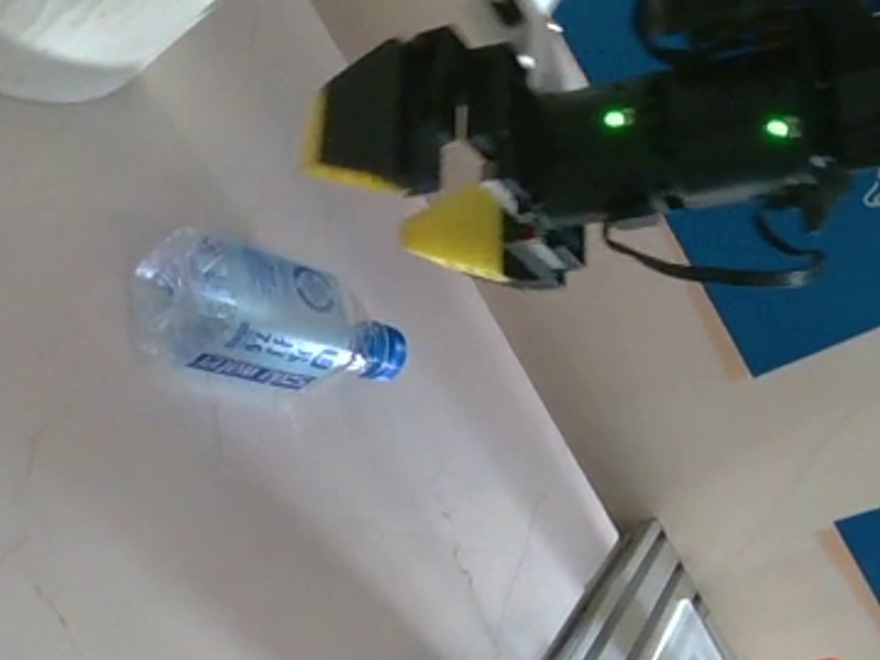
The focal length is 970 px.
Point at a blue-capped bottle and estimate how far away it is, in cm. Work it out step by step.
Pixel: (226, 309)
Endpoints: (254, 379), (284, 260)
Span in the image = sqrt((284 - 254)^2 + (379 - 260)^2) = 123 px
True span: about 6.2 cm
Depth = focal length * true span / span in the image = 970 * 6.2 / 123 = 48.9 cm
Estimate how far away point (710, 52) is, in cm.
35.1
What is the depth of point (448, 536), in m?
0.58
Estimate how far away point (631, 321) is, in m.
0.76
